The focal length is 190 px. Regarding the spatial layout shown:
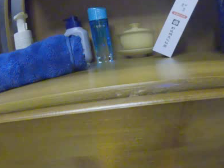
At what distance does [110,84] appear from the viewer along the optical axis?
128 mm

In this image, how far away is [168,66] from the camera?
181 mm

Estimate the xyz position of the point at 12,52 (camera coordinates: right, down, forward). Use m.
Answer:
(-0.148, -0.061, 0.247)

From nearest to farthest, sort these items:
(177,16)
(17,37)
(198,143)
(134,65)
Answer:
1. (198,143)
2. (134,65)
3. (177,16)
4. (17,37)

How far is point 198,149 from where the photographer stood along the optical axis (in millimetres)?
109

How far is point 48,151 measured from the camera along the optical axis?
0.406 ft

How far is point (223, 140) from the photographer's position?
10.6cm

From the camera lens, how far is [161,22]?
1.458 ft

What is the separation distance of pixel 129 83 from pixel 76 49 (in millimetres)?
172

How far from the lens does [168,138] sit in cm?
11.0

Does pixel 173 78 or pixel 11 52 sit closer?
pixel 173 78

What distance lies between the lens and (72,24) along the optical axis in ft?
1.39

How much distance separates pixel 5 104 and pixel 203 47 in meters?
0.44

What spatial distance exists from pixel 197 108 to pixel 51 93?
10.2 cm

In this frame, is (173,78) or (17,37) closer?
(173,78)

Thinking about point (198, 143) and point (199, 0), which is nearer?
point (198, 143)

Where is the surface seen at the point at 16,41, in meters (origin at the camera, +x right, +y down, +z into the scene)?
(-0.228, -0.128, 0.398)

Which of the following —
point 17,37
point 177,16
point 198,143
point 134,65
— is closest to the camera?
point 198,143

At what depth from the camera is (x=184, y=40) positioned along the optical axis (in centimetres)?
43.3

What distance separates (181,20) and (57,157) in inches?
11.16

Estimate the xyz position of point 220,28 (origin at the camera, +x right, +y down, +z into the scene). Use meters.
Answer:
(0.225, -0.154, 0.345)

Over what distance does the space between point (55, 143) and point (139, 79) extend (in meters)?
0.08

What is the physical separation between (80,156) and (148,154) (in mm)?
48
